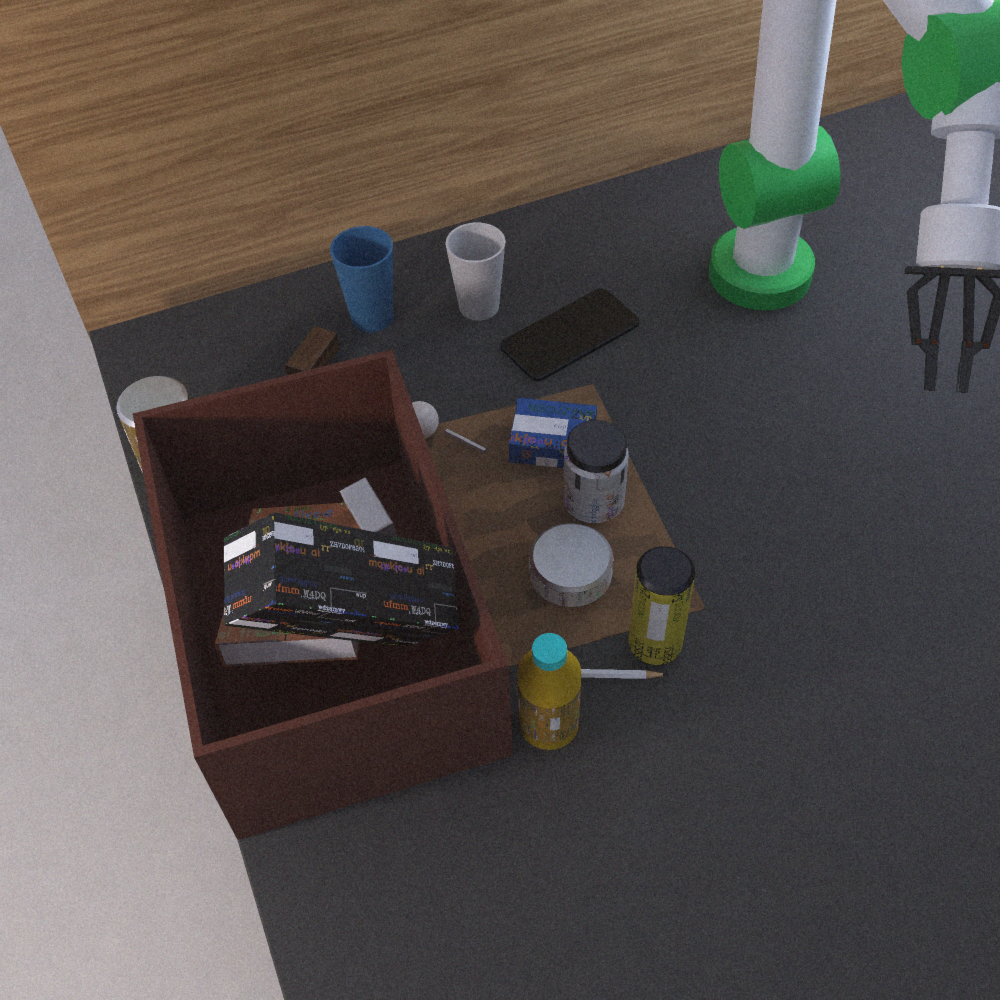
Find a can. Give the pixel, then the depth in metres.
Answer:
[570,565], 1.215 metres

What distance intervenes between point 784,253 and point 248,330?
65.2cm

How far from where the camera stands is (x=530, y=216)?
159.4 centimetres

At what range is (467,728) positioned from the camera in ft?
3.478

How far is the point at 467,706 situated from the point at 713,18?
3.544 feet

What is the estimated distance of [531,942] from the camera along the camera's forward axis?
102.7 centimetres

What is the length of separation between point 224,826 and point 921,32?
4.467 ft

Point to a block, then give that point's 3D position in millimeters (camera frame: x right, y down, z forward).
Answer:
(314, 351), at (-217, -173, 1416)

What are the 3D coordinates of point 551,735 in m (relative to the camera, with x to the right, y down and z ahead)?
(0.047, 0.216, 1.110)

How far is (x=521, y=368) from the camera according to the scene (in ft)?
4.671

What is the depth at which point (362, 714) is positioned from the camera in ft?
3.226

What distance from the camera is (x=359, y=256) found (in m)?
1.447

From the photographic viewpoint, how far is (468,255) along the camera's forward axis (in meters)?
1.462

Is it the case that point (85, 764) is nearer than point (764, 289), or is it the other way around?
point (764, 289)

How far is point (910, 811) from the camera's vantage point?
3.568 ft

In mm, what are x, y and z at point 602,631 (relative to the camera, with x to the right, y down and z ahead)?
(102, 131, 1209)

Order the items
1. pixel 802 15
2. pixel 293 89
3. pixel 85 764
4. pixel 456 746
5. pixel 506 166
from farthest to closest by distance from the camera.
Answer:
1. pixel 85 764
2. pixel 506 166
3. pixel 293 89
4. pixel 802 15
5. pixel 456 746

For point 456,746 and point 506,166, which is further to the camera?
point 506,166

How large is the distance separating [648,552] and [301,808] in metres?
0.386
